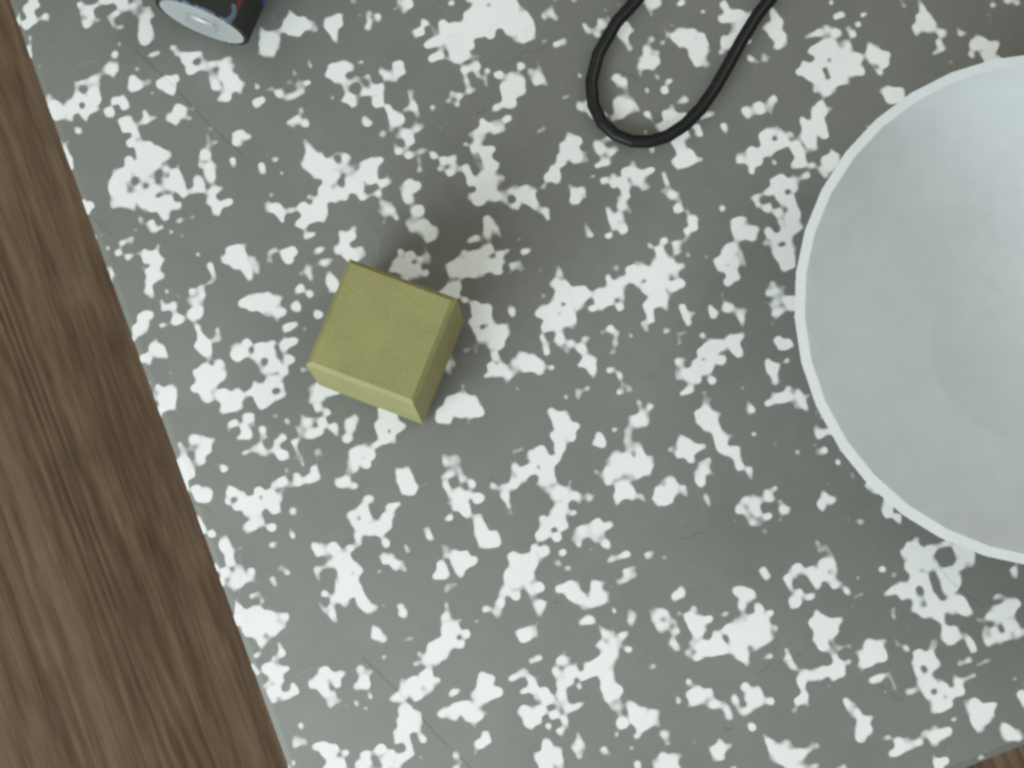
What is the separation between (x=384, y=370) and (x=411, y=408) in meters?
0.016

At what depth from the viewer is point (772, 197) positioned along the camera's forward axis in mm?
797

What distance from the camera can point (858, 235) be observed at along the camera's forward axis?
30.15 inches

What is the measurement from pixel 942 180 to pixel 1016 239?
3.3 centimetres

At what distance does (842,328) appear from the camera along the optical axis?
2.506 feet

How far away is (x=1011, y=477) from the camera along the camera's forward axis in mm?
769

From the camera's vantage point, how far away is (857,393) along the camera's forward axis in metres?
0.761

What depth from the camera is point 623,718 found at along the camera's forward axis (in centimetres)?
76.7

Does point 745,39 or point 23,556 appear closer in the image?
point 745,39

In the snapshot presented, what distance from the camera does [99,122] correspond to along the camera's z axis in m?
0.812

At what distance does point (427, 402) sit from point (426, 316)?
34 millimetres

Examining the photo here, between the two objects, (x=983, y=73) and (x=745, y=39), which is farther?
(x=745, y=39)

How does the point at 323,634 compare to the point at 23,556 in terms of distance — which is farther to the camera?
the point at 23,556

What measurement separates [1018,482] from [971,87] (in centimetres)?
12.5

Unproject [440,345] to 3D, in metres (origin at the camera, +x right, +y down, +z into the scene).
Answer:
(-0.022, -0.012, 0.761)

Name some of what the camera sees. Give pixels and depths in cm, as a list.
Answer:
- cube (386, 341): 75.6 cm

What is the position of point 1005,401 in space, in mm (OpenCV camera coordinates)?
(157, 6, 777)

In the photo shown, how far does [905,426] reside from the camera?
76.9cm
